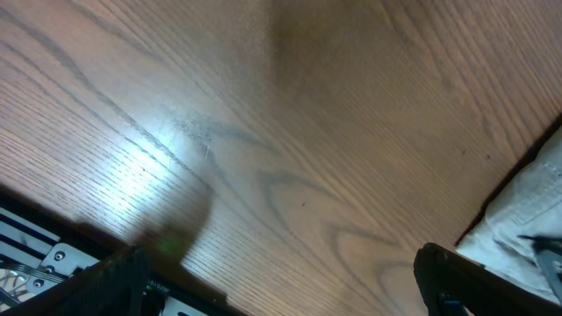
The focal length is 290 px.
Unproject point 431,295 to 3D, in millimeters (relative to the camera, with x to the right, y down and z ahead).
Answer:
(47, 43, 89)

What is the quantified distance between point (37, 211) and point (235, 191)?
0.690 ft

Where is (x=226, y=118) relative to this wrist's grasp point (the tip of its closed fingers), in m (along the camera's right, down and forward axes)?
(-0.059, -0.076, 0.210)

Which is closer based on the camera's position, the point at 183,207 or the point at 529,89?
the point at 183,207

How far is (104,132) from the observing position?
29.1 centimetres

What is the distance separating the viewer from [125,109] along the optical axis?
28.7 centimetres

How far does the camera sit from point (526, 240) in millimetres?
377

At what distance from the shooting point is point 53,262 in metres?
0.289

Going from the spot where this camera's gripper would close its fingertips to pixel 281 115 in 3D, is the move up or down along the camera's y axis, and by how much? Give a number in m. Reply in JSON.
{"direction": "up", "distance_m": 0.081}

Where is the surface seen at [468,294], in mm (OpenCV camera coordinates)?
(46, 34, 70)

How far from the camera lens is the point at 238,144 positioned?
0.315 meters

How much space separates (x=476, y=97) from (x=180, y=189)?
0.367 m

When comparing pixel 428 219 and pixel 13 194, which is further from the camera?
pixel 428 219

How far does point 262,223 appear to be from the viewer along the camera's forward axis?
34.5 cm

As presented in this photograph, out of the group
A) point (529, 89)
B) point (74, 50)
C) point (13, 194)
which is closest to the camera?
point (74, 50)

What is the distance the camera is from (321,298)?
39.0 centimetres

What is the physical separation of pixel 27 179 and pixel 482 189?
54.2cm

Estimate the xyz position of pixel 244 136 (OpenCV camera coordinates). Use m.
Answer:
(-0.042, -0.024, 0.313)

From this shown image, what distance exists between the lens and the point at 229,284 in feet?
1.188

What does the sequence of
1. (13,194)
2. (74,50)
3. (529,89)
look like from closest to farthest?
(74,50) → (13,194) → (529,89)

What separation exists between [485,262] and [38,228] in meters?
0.559

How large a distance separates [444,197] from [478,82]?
148 millimetres

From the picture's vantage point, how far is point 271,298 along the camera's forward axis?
1.238 feet

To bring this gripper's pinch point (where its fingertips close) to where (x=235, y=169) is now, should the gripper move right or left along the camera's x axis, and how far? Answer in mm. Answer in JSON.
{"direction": "left", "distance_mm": 52}

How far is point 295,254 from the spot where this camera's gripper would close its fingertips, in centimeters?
28.4

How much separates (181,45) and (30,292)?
0.912 ft

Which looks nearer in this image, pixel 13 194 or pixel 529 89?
pixel 13 194
